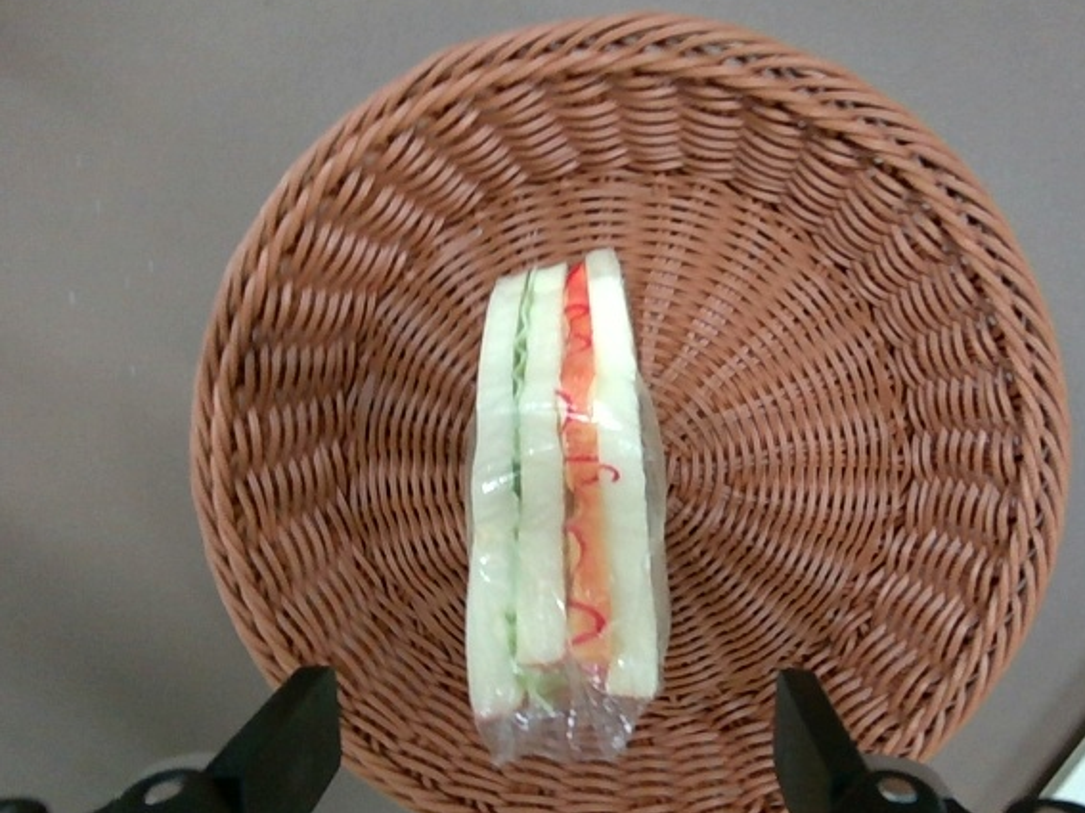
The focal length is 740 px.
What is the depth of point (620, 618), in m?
0.19
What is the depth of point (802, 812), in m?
0.12
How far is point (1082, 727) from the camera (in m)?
0.32
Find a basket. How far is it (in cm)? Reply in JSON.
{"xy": [898, 320], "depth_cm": 26.5}
